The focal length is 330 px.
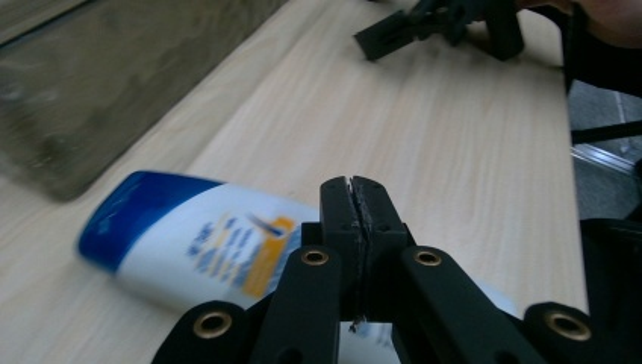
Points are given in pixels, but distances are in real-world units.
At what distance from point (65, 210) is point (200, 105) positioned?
9.1 centimetres

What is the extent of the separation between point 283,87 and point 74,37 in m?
0.126

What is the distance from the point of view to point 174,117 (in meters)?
0.195

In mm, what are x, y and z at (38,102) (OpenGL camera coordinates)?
(-101, 29, -117)

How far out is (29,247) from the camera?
14.2cm

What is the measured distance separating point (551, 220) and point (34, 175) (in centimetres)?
27.2

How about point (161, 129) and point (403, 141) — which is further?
point (403, 141)

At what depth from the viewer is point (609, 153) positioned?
4.258 feet

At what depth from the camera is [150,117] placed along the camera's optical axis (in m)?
0.181

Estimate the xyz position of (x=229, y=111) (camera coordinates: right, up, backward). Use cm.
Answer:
(-5.6, 4.4, -20.5)

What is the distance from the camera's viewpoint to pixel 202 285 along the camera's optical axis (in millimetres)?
116

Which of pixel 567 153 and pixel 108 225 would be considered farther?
pixel 567 153

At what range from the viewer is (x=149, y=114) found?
0.585 feet

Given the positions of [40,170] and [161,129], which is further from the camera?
[161,129]

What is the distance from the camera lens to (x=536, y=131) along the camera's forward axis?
0.246 metres

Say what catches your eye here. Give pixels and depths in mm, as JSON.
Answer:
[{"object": "blue cap", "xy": [124, 211], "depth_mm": 127}]

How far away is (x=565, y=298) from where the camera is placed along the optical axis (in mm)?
173

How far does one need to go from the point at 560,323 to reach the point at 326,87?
0.664 ft
